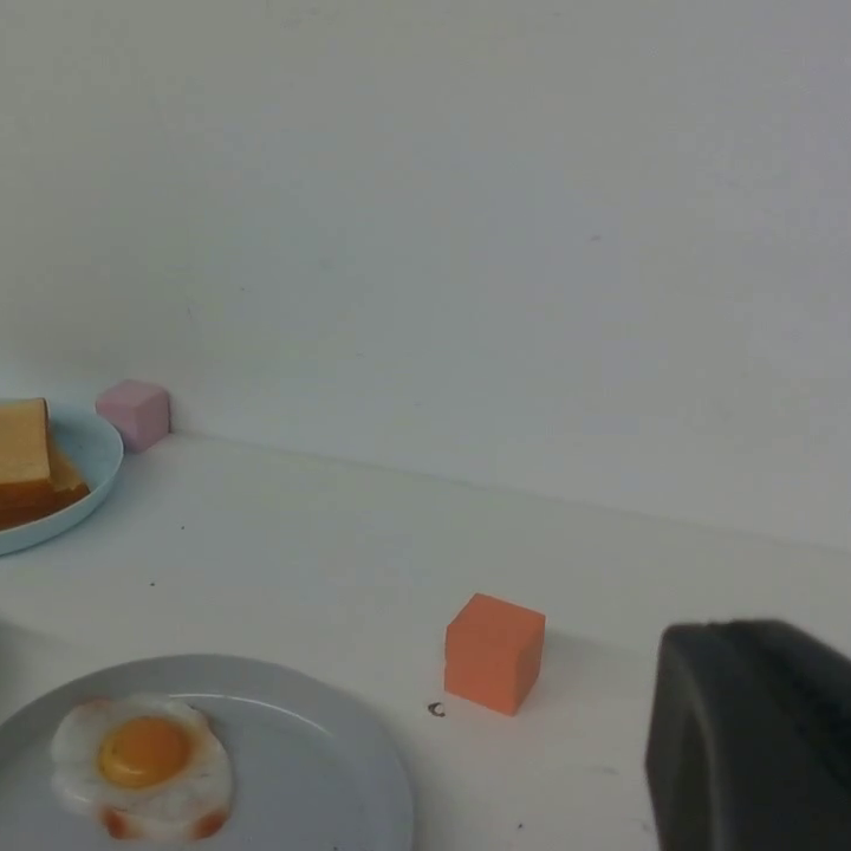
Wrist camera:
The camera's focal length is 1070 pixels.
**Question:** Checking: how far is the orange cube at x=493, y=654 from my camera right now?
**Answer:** Looks like 47.9 cm.

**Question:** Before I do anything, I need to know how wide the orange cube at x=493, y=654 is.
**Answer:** That'd be about 4.6 cm.

